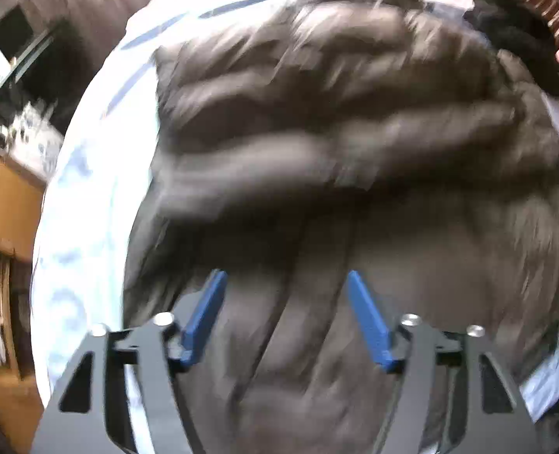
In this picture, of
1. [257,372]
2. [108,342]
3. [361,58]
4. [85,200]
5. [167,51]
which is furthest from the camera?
[85,200]

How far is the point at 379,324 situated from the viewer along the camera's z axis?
0.072 meters

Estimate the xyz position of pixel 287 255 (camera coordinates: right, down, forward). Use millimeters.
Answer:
(5, 18, 151)

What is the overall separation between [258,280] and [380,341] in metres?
0.090

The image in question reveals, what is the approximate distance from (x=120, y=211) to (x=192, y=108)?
14.6 centimetres

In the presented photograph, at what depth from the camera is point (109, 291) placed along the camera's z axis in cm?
19.7

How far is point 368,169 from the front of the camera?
0.157 m

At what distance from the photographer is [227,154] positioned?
0.536 ft

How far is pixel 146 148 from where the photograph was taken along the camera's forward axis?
246 millimetres

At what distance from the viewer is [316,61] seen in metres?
0.148

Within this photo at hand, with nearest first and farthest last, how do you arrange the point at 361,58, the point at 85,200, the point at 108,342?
1. the point at 108,342
2. the point at 361,58
3. the point at 85,200

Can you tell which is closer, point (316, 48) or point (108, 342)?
point (108, 342)

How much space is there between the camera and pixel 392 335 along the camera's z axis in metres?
0.067

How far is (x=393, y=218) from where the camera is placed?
6.06 inches

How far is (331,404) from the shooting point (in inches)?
4.44

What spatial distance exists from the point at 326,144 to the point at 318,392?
0.163 m

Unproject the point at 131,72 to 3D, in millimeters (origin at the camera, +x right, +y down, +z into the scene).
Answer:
(-274, -275, 305)

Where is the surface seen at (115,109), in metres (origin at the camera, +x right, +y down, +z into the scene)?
(-0.262, -0.180, 0.277)

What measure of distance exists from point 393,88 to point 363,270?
138 mm

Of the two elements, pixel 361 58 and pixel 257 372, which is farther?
pixel 361 58

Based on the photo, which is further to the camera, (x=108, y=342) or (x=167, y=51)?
(x=167, y=51)

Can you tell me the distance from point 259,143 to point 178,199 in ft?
0.227

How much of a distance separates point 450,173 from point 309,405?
19.9cm
